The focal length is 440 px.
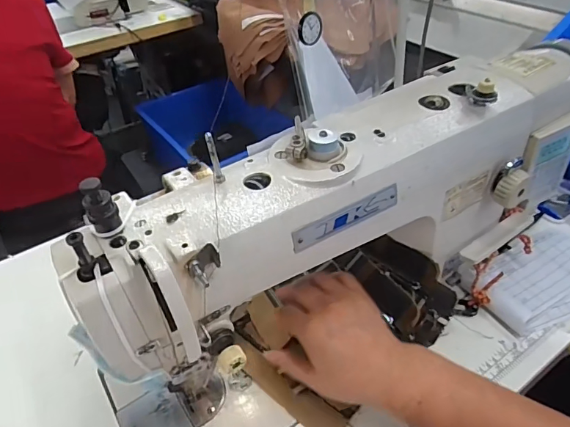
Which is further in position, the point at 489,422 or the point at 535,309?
the point at 535,309

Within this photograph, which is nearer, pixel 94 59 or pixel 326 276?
pixel 326 276

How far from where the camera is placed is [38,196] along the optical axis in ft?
3.64

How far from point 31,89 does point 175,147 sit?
413 millimetres

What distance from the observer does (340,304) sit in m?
0.39

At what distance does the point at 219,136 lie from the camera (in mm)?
1645

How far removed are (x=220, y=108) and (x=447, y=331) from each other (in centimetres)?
133.5

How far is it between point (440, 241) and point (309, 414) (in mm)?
219

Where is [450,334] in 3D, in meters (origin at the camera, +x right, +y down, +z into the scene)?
(0.178, 0.131, 0.466)

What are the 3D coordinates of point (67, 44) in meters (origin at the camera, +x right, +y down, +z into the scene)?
(-0.599, -0.468, 1.270)

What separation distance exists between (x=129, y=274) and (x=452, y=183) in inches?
11.74

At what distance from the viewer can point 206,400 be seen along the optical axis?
44.6 cm

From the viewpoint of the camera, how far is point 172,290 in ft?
0.86

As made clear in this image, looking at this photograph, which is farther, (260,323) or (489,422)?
(260,323)

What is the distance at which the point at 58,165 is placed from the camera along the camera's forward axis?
110.5 centimetres

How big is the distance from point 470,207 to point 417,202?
0.10m

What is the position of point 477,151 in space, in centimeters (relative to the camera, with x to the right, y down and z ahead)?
(18.8, -6.0, 42.2)

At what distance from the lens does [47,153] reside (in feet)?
3.56

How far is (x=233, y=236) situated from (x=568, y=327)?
0.39 meters

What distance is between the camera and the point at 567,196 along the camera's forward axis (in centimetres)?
60.0

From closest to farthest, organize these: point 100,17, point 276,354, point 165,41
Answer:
point 276,354 < point 100,17 < point 165,41

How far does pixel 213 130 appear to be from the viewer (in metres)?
1.65

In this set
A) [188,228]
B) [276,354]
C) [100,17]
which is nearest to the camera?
[188,228]
